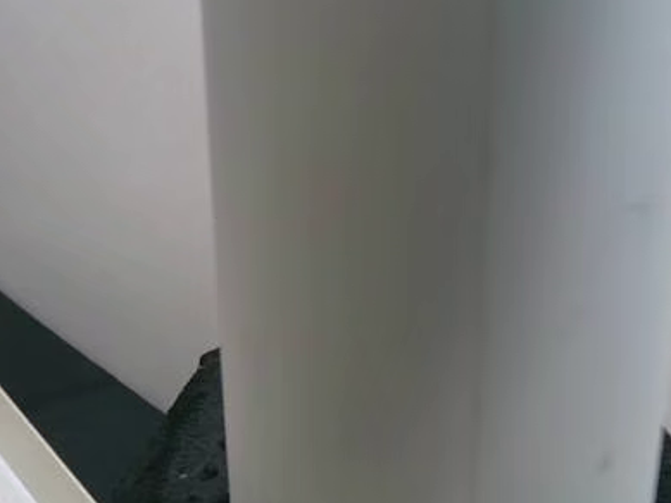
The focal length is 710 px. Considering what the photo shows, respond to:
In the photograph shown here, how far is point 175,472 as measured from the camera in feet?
0.209

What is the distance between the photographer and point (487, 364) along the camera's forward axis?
0.055 meters

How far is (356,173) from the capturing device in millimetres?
53

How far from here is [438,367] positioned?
55 millimetres

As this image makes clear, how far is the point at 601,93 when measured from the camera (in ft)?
0.172

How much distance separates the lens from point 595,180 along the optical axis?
0.176ft

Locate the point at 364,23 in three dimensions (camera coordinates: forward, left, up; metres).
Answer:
(0.051, -0.002, 0.016)

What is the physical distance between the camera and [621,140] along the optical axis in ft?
0.177

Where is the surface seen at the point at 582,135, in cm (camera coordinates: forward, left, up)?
(5.3, -1.8, 0.8)

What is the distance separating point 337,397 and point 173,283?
61.9 centimetres

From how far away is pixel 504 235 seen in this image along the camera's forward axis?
53 mm

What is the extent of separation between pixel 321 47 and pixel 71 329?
0.700m

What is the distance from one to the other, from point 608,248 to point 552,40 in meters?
0.016

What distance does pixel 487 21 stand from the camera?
50 millimetres

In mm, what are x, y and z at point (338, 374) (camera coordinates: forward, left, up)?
(57, 0, -10)
